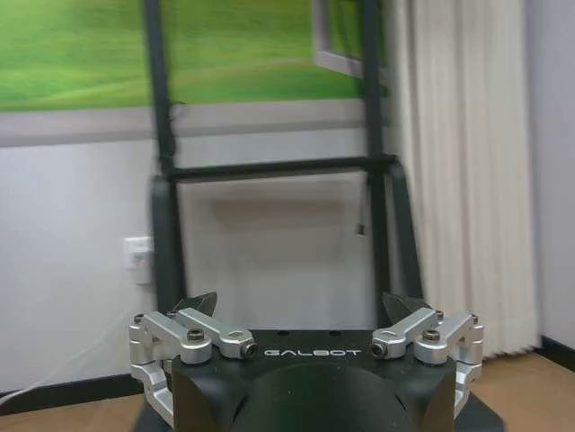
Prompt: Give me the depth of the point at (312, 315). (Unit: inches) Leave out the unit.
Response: 41.1

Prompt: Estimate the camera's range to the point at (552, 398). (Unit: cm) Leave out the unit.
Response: 83.0

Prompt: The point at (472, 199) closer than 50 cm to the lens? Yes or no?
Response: no

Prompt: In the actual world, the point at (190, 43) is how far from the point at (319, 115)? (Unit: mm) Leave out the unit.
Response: 395

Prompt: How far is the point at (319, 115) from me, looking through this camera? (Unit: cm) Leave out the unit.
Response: 99.7

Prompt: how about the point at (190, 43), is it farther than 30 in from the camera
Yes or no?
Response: yes

